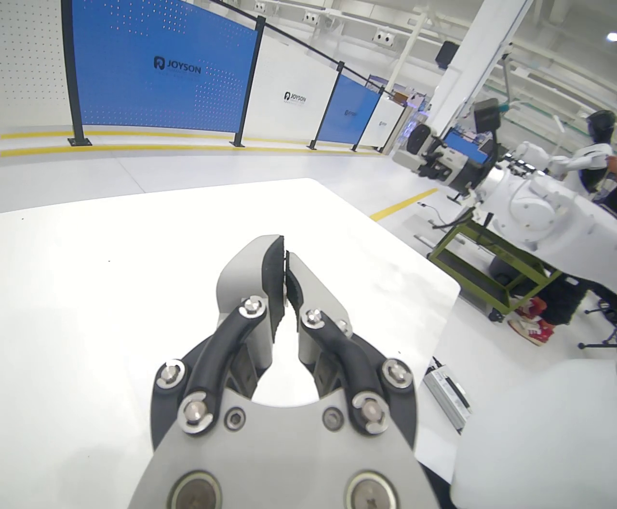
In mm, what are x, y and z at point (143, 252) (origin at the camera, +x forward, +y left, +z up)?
(357, 232, 7)

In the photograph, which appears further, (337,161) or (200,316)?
(337,161)

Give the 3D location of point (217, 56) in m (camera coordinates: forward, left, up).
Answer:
(1.896, 0.642, 1.732)

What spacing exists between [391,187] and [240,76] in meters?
2.497

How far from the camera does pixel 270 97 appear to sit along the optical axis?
2.568 metres

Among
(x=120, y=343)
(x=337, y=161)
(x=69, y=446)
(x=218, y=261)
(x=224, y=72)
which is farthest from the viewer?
(x=337, y=161)

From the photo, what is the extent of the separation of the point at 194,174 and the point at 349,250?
65.72 inches

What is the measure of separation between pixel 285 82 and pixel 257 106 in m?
0.445

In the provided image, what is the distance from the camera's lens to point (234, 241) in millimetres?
447

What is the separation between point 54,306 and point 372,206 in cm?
274.1

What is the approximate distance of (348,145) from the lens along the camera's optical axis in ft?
14.884

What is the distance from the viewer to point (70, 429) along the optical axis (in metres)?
0.187

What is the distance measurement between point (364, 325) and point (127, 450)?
0.354 meters

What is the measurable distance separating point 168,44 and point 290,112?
1625 millimetres

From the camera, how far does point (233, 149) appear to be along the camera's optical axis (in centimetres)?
242.2

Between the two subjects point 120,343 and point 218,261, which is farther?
point 218,261

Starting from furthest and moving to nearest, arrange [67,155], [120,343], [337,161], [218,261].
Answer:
[337,161] → [67,155] → [218,261] → [120,343]

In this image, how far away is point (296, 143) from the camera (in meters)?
3.430

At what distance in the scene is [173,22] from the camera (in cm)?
153.2

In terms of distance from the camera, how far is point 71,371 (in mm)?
218

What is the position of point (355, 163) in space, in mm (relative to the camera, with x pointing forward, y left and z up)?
(3714, -1030, 1522)

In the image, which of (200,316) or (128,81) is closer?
(200,316)

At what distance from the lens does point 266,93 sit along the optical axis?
2.486 meters
